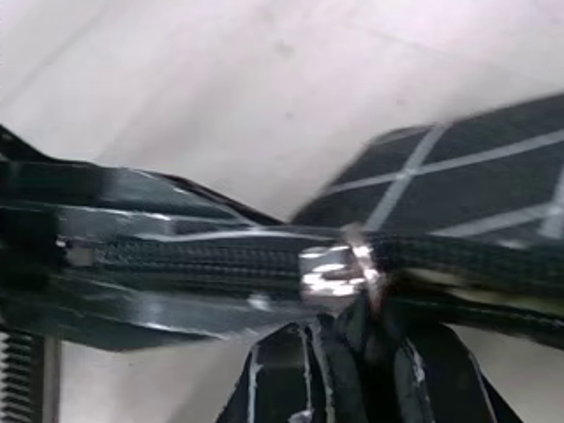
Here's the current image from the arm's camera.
Not the pixel distance, the real one: how far is pixel (314, 59) from pixel (293, 393)?
A. 419 millimeters B. 203 millimeters
Answer: B
Not the pixel distance, the real one: how far is pixel (258, 247) from pixel (467, 300)?
A. 31 millimeters B. 114 millimeters C. 60 millimeters
Answer: A
Not the pixel distance, the real one: how far is pixel (247, 154) from pixel (41, 385)?
A. 67 millimeters B. 122 millimeters
Answer: B
Tell me the distance from the viewpoint to pixel (314, 59).
A. 259 millimeters B. 1009 millimeters C. 511 millimeters D. 1991 millimeters
Answer: A
How far is pixel (293, 393) from where the picture was taken?
A. 71 millimeters B. 109 millimeters
Answer: A
How far does pixel (467, 300) lie from the point of view of this shot?
A. 86 millimeters B. 131 millimeters C. 200 millimeters D. 57 millimeters
Answer: A
Quick one: pixel (247, 154) nearer the lens than pixel (41, 385)?
A. Yes B. No
Answer: B
Where along the depth axis is pixel (189, 44), counting from the camera?
A. 309 millimeters B. 1125 millimeters C. 2147 millimeters D. 590 millimeters
Answer: A
